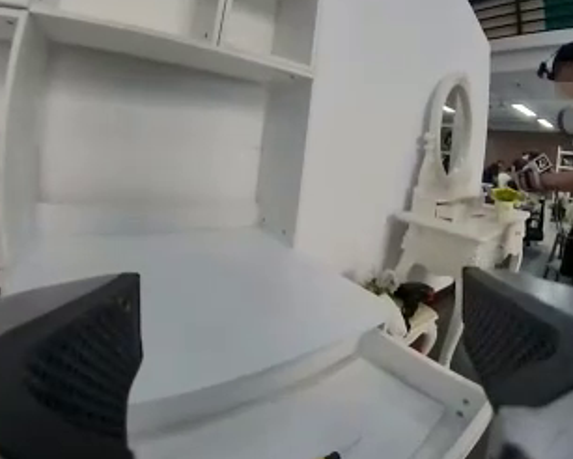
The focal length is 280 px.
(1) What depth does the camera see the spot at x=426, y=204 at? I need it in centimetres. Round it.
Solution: 137 cm
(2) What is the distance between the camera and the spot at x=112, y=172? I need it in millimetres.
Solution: 747 mm
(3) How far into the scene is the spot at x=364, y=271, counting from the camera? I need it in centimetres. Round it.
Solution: 146 cm
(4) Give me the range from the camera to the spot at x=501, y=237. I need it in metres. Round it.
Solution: 1.19 m
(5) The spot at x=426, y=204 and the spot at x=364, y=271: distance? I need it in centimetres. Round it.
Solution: 47 cm
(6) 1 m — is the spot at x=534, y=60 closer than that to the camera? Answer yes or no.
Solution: no
